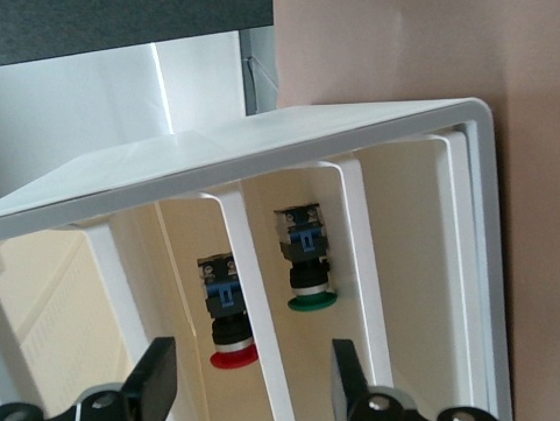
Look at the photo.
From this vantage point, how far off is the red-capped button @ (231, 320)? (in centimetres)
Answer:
About 31.7 cm from the camera.
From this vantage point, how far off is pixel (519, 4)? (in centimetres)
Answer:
About 22.7 cm from the camera.
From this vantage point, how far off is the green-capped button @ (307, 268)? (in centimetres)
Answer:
About 34.2 cm from the camera.
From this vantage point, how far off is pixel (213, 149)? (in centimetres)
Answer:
About 27.4 cm from the camera.
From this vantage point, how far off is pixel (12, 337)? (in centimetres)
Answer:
About 22.9 cm from the camera.
